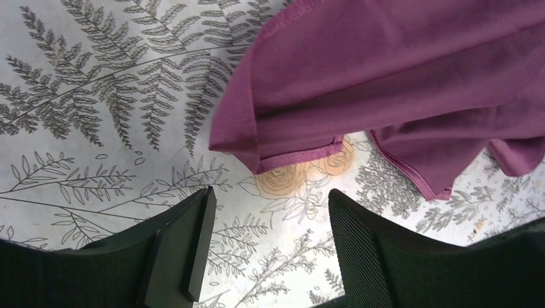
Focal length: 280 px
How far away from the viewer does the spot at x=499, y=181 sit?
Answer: Around 27.4 centimetres.
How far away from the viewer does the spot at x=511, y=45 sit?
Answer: Around 19.3 centimetres.
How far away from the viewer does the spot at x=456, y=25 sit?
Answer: Around 17.5 centimetres.
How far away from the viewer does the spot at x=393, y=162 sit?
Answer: Around 19.8 centimetres.
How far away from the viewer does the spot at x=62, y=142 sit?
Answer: Around 12.5 centimetres.
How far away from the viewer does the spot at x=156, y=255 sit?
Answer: Around 7.7 centimetres.
